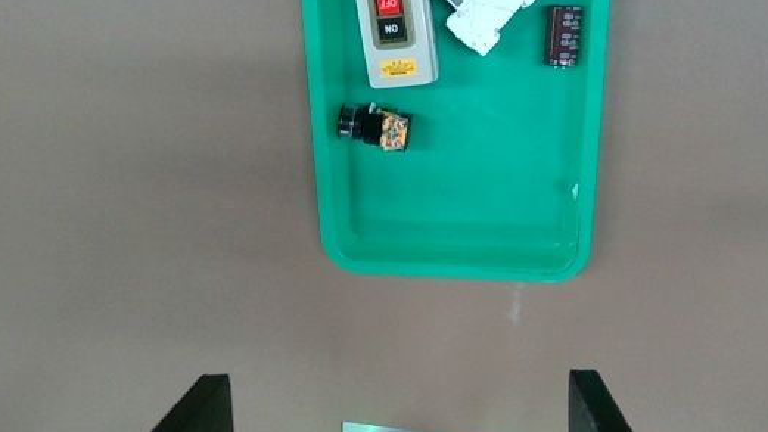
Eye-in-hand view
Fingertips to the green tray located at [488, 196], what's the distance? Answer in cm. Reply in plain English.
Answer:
That's about 40.7 centimeters.
